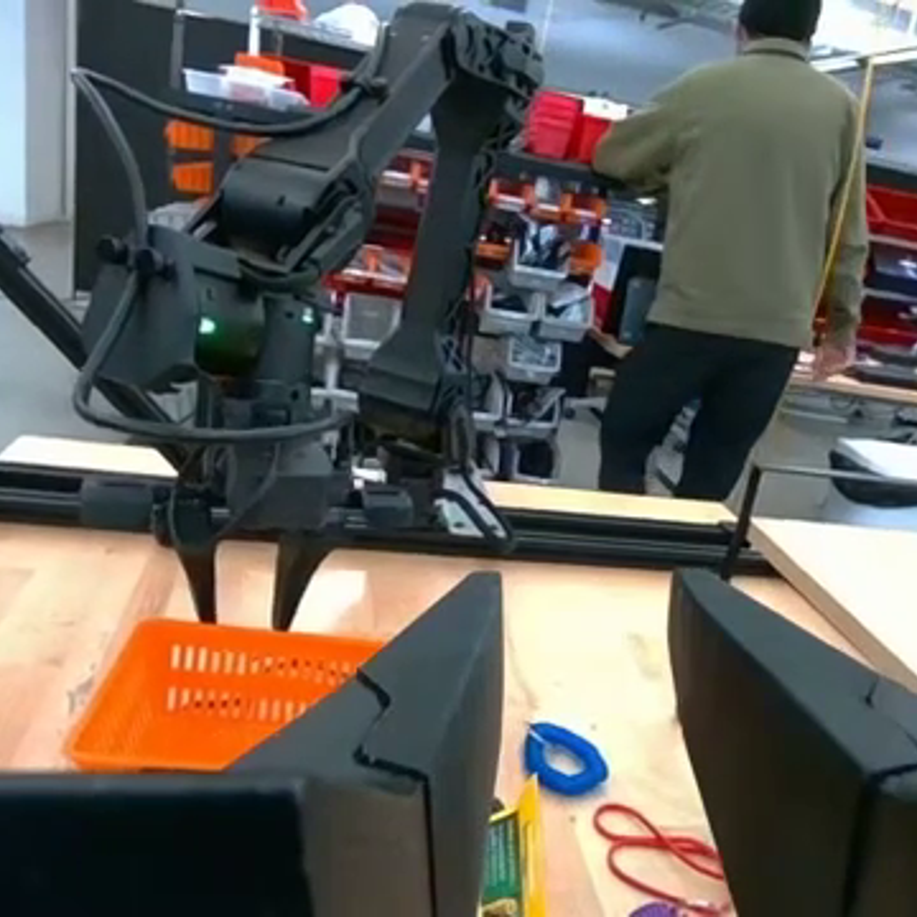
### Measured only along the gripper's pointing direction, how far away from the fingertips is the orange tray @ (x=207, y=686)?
28.0 cm.

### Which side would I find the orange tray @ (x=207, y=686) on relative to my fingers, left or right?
Left.

